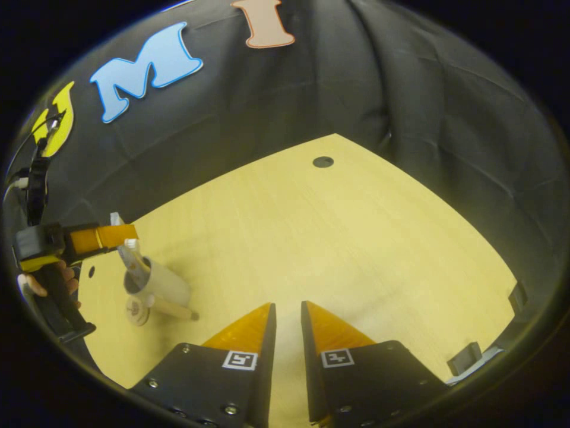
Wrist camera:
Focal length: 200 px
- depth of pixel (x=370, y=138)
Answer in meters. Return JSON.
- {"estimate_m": 0.664}
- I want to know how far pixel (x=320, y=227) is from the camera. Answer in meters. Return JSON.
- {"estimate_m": 0.335}
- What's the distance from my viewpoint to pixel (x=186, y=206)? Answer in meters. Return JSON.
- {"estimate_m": 0.495}
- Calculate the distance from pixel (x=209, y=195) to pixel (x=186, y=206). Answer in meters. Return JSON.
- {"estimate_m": 0.076}
